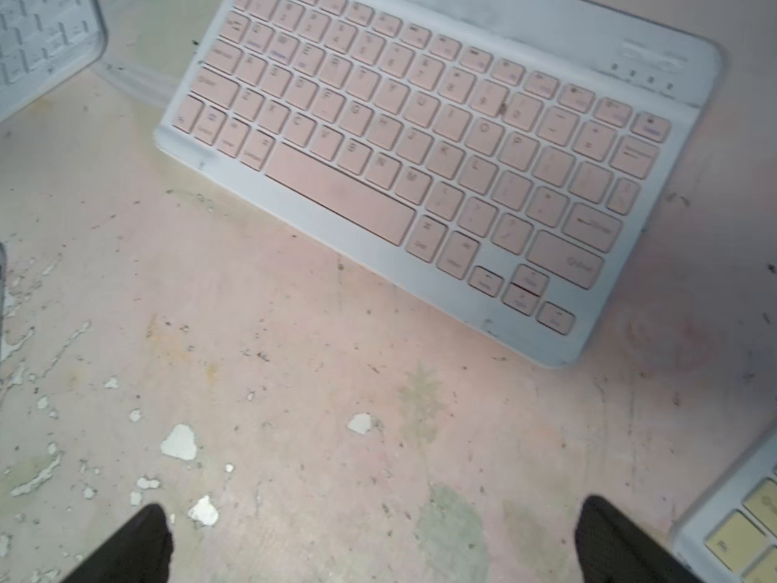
Edge to edge, the thin white keyboard at 490,157 spans 12.6 cm.
A ruler laid along the thin white keyboard at 490,157 would read about 25.6 cm.
